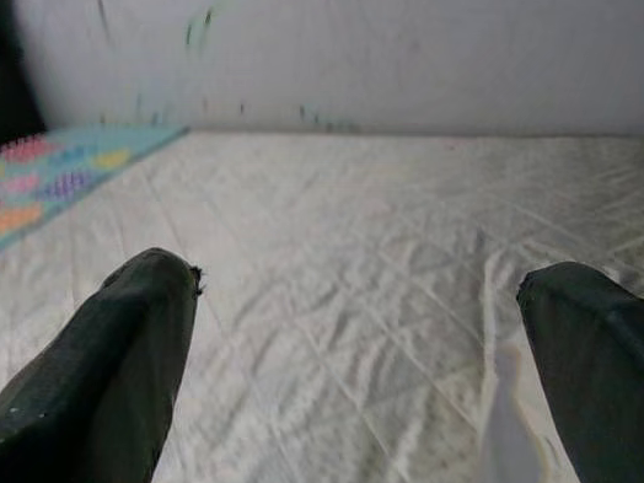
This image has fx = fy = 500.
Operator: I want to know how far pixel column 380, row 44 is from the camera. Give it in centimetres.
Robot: 120.9
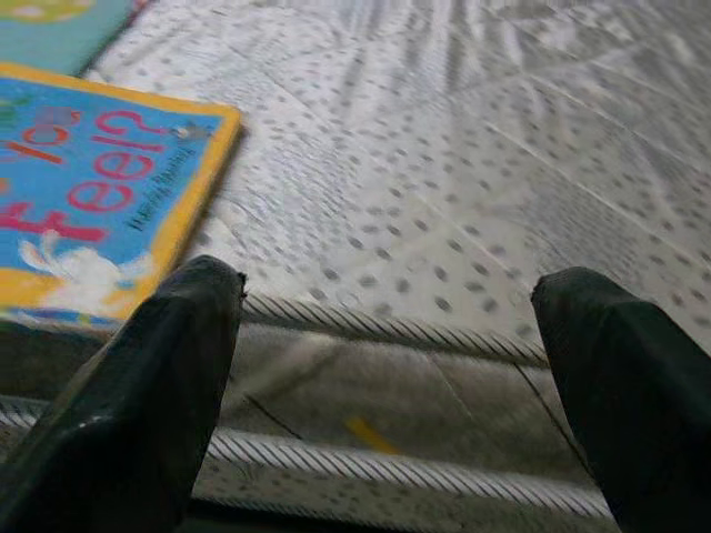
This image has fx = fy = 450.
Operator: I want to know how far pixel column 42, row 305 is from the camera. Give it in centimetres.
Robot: 16.5
